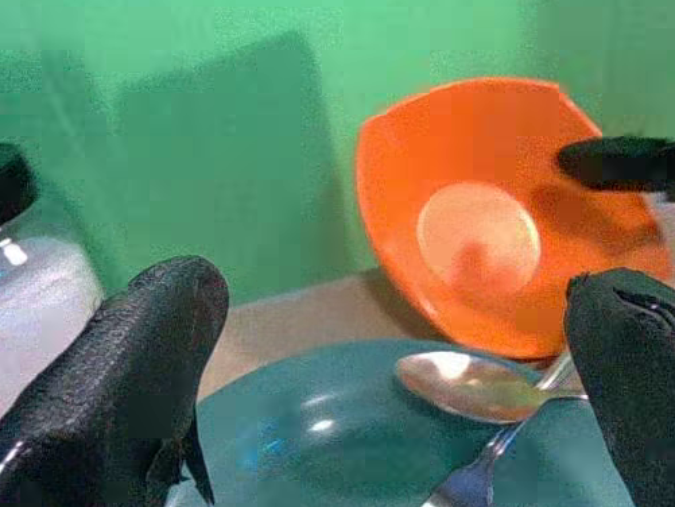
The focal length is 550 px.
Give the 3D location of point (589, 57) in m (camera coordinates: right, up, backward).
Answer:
(0.175, 0.136, -0.373)

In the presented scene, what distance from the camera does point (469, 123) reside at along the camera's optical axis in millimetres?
368

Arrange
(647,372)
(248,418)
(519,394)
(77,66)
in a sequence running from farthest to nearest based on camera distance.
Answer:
(77,66) → (248,418) → (519,394) → (647,372)

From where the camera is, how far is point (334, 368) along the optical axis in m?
0.28

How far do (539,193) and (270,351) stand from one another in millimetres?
210

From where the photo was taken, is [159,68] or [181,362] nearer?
[181,362]

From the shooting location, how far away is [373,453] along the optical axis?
25.9 cm

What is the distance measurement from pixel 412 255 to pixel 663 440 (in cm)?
28.3

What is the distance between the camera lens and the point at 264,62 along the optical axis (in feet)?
1.09

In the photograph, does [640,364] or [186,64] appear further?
[186,64]

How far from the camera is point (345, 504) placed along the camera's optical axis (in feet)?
0.80

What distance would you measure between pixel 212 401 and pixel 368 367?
0.08 meters

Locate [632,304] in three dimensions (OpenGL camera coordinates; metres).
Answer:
(0.044, -0.008, -0.081)

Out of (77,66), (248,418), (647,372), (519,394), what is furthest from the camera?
(77,66)

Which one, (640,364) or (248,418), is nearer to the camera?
(640,364)

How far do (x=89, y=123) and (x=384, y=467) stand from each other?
258 mm

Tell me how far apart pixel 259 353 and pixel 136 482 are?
292 mm

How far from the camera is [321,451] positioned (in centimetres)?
26.3

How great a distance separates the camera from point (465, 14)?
1.125ft

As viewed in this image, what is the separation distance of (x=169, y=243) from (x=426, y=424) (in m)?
0.21

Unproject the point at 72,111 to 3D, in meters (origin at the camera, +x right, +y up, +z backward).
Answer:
(-0.157, 0.084, -0.325)

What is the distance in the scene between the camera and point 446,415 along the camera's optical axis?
0.26 metres

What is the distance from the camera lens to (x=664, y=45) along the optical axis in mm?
378
